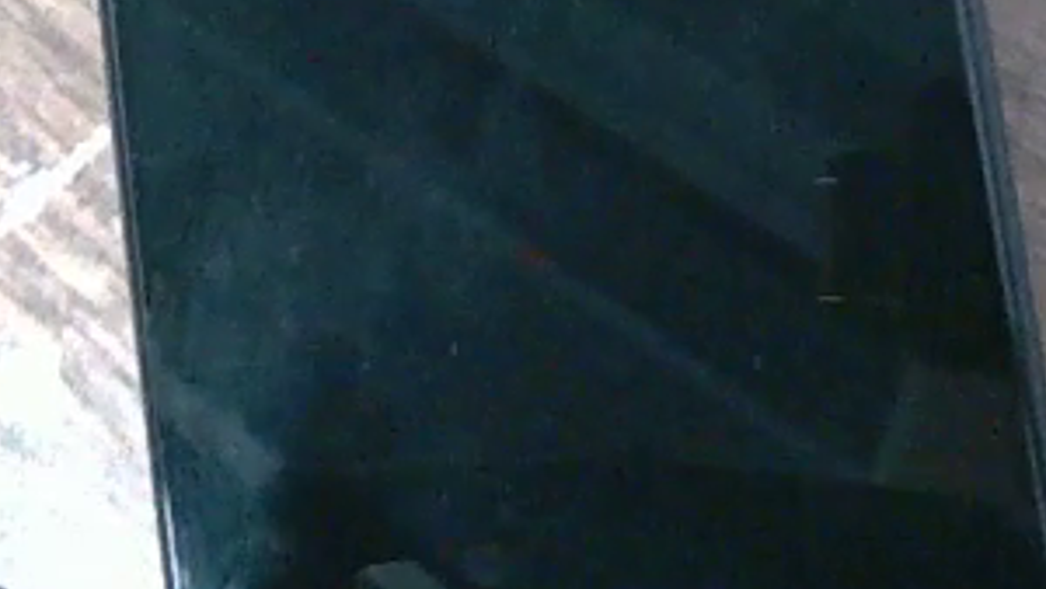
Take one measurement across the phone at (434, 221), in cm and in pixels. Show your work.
Actual size ≈ 7.0 cm
Edge pixels: (129, 258), (1001, 155)
Size in the image = √((1001 - 129)² + (258 - 155)²) = 878 px
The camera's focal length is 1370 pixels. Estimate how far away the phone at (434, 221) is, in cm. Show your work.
Depth = focal length · actual size / size in the image = 1370 · 7.0 / 878 = 10.9 cm
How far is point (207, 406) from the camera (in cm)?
11.1
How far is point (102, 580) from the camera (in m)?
0.124
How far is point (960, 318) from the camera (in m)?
0.094
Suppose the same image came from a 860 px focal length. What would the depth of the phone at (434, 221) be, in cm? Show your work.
Depth = focal length · actual size / size in the image = 860 · 7.0 / 878 = 6.9 cm
